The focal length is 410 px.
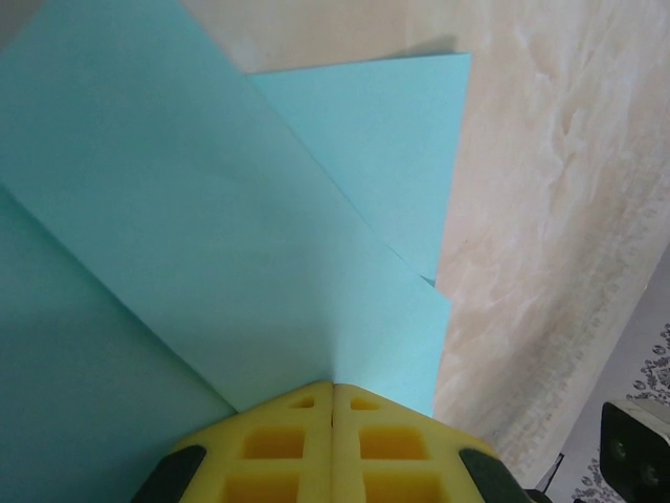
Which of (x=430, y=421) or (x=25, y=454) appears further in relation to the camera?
(x=430, y=421)

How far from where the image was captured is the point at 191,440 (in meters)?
0.066

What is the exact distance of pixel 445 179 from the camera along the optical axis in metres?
0.094

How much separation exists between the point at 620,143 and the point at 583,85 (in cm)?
7.5

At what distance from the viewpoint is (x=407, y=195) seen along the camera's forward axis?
0.086 meters

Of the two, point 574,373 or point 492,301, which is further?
point 574,373

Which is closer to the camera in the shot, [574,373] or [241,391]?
[241,391]

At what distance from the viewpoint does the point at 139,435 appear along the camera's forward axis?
0.063 meters

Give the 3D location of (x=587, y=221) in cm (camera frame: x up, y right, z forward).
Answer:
(1.6, 12.6, 19.8)

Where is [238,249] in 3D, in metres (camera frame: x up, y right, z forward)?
(0.001, -0.014, 0.062)

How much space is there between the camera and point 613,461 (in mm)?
195

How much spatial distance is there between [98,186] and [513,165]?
10.7 centimetres

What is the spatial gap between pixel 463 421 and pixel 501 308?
0.059 metres

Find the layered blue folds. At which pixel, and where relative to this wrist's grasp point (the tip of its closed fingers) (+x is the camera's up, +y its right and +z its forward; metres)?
(262, 210), offset (0.041, -0.011, -0.032)

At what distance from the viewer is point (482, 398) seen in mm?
189

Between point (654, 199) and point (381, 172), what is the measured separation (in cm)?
33.9

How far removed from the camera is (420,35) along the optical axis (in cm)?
7.1

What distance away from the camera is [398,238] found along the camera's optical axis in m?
0.089
